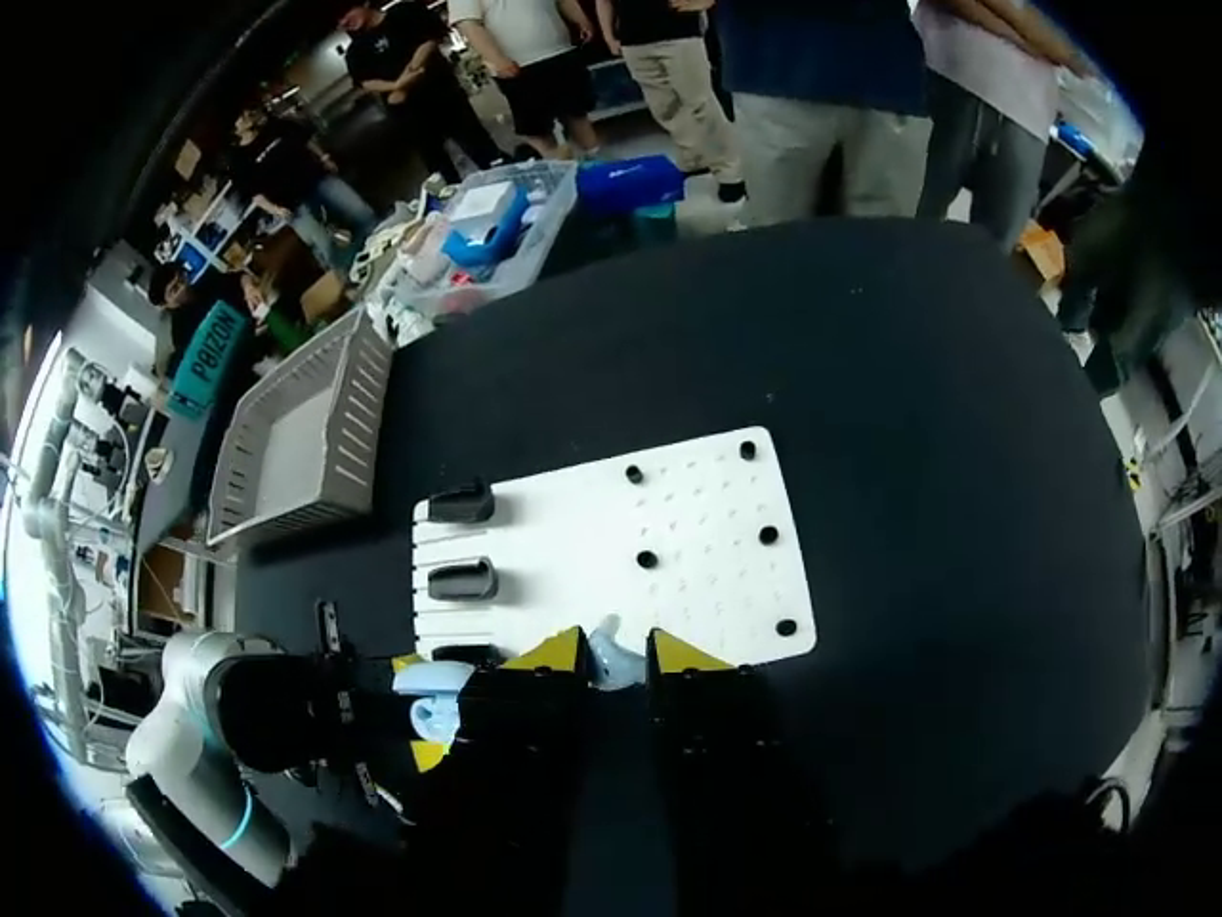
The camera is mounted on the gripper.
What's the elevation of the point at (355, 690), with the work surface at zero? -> 0.113 meters
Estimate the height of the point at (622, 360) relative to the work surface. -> 0.000 meters
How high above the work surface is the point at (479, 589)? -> 0.033 meters
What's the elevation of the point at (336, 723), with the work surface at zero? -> 0.118 meters
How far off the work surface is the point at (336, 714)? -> 0.118 meters
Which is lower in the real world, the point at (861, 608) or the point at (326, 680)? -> The point at (861, 608)
